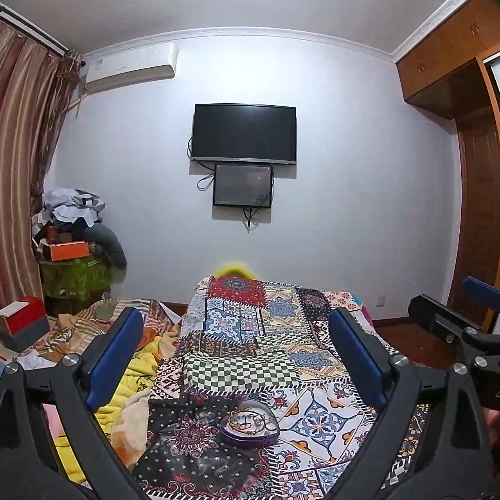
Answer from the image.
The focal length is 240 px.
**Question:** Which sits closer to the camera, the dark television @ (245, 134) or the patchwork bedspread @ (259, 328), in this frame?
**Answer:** the patchwork bedspread

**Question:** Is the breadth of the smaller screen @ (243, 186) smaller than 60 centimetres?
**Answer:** yes

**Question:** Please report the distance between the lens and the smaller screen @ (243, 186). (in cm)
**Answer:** around 159.5 centimetres

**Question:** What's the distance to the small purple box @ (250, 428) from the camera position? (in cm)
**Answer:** around 31.8 centimetres

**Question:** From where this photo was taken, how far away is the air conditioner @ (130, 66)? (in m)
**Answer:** around 1.414 metres

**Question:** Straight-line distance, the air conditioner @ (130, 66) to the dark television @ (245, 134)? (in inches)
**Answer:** around 45.5 inches

